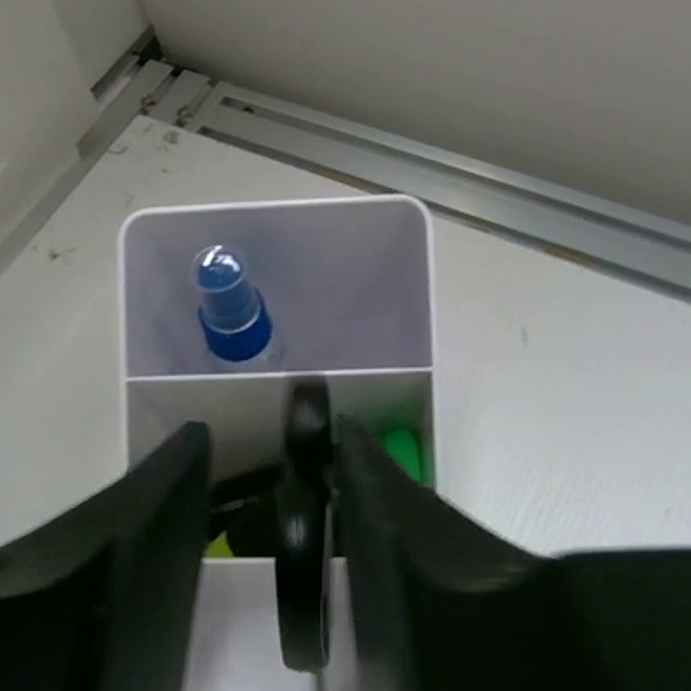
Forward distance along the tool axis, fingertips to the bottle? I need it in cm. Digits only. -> 6.2
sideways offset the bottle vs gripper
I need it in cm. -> 1.3 left
